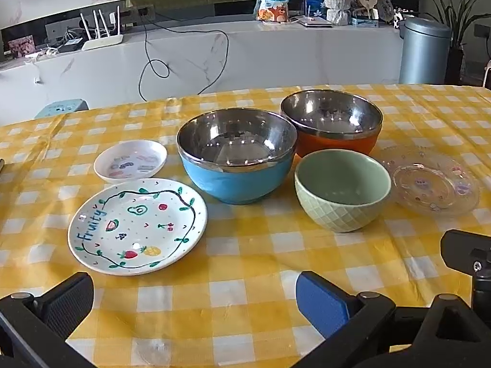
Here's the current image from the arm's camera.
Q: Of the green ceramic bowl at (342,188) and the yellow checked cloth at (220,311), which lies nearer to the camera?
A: the yellow checked cloth
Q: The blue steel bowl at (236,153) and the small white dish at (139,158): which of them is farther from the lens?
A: the small white dish
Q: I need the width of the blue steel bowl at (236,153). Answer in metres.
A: 0.109 metres
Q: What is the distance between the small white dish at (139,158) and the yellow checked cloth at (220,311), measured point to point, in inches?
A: 10.4 inches
